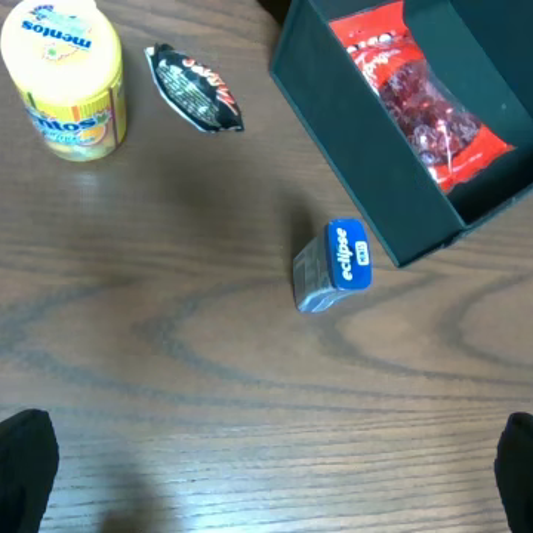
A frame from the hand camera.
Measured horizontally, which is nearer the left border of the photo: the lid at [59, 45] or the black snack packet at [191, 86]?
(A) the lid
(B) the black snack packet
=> A
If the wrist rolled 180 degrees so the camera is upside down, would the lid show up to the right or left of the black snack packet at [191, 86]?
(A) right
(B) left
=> A
